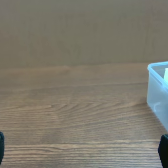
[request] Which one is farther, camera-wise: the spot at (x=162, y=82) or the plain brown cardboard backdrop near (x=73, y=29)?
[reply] Looks like the plain brown cardboard backdrop near (x=73, y=29).
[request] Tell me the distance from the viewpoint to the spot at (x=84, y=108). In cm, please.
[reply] Approximately 38.7 centimetres.
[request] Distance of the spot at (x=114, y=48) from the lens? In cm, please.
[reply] About 58.6 centimetres from the camera.
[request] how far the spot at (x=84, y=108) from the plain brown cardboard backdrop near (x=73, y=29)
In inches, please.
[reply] Somewhere around 11.7 inches.
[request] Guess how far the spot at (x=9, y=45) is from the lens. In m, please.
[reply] Maybe 0.569 metres.
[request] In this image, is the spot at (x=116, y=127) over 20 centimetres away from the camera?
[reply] Yes.
